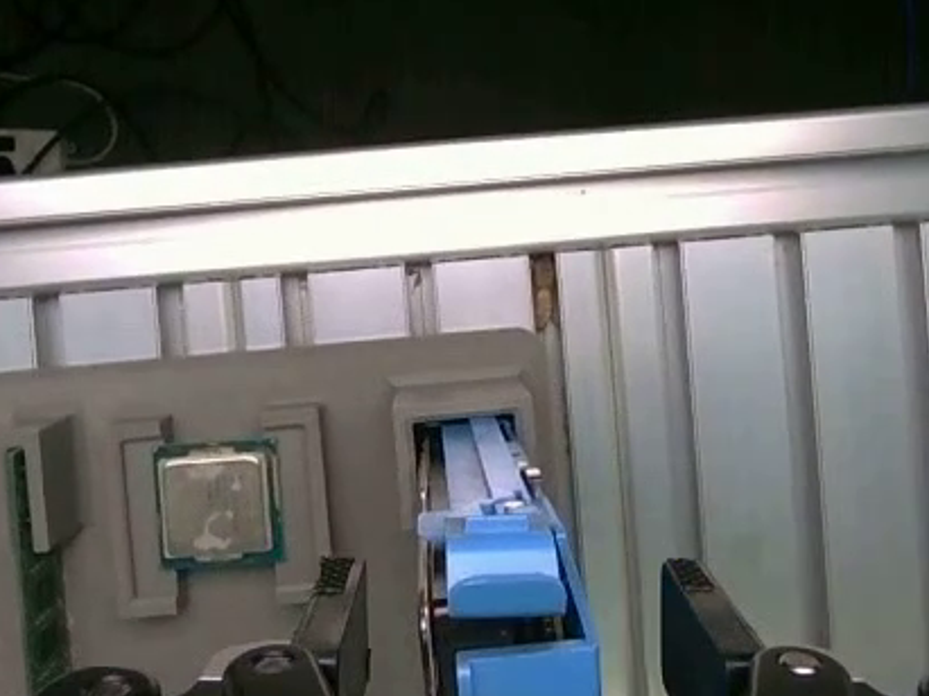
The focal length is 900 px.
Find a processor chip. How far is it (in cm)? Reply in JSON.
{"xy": [215, 486], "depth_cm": 26.5}
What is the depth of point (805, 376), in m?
0.29
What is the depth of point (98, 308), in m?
0.29
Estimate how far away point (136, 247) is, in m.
0.29
